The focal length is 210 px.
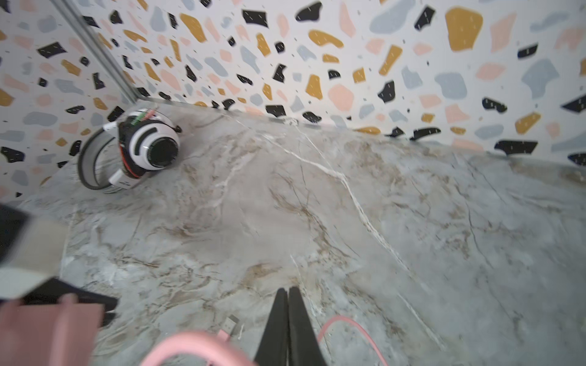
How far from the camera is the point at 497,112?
358 millimetres

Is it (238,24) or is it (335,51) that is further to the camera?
(238,24)

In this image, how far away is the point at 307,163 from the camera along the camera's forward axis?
1.417 ft

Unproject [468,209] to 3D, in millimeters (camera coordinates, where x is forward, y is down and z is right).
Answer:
(335, 44, 294)

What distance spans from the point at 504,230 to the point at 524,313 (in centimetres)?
10.6

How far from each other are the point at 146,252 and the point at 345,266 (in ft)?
1.131

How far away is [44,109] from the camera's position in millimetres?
539

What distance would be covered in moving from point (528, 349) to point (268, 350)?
35.9 cm

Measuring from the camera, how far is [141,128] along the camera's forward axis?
1.331ft

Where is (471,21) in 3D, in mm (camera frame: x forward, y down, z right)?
(289, -210, 257)

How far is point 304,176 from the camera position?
16.35 inches

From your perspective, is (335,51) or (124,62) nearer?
(335,51)

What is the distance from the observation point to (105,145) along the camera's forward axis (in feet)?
1.674

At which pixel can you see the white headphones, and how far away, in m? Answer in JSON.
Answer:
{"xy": [149, 147], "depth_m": 0.407}

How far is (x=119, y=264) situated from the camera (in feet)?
1.190

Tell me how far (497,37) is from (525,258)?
294 mm

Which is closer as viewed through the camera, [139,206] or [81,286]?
[81,286]

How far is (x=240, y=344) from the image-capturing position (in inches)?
10.83
